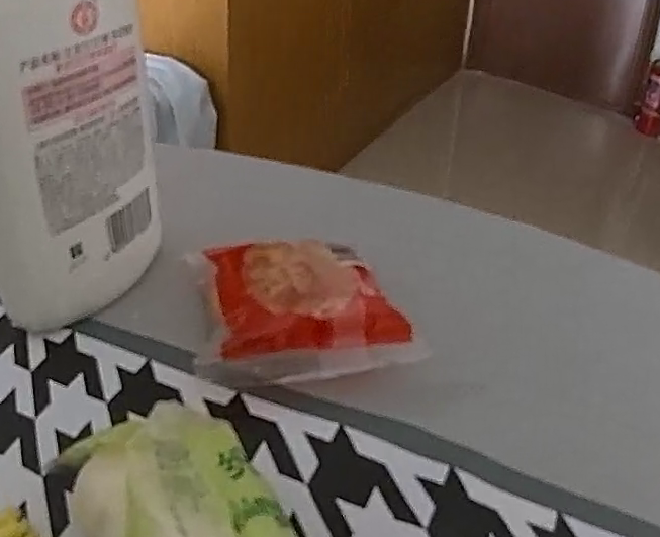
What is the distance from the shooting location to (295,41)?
1559mm

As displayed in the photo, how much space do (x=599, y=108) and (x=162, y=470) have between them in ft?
12.11

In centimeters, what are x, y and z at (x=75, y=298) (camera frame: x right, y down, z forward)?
(-9.4, 0.8, 21.7)

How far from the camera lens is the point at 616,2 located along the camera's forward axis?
295.5cm

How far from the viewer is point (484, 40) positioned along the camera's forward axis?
11.108ft

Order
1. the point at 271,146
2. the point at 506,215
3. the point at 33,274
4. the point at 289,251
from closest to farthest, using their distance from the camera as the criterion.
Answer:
the point at 33,274 → the point at 289,251 → the point at 271,146 → the point at 506,215

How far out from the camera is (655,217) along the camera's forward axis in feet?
7.07

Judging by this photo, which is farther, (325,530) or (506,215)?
(506,215)

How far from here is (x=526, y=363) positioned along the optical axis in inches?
8.66

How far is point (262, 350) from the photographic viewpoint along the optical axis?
0.622 ft

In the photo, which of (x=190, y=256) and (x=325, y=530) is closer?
(x=325, y=530)

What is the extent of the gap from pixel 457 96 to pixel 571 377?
3.00m

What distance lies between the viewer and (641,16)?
292.6 centimetres

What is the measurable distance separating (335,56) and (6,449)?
1.81 metres

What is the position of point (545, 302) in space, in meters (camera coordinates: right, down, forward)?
(0.091, 0.011, 0.254)

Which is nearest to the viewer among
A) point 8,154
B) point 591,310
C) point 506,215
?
point 8,154

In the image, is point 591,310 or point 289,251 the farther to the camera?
point 591,310

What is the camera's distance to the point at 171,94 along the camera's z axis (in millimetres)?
1240

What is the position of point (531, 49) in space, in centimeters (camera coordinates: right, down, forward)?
(114.2, -131.2, 330.2)

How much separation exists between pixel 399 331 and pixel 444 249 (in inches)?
3.72

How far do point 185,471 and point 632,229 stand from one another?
7.286 ft

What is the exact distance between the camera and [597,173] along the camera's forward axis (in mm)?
2427

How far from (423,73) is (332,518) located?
2881mm
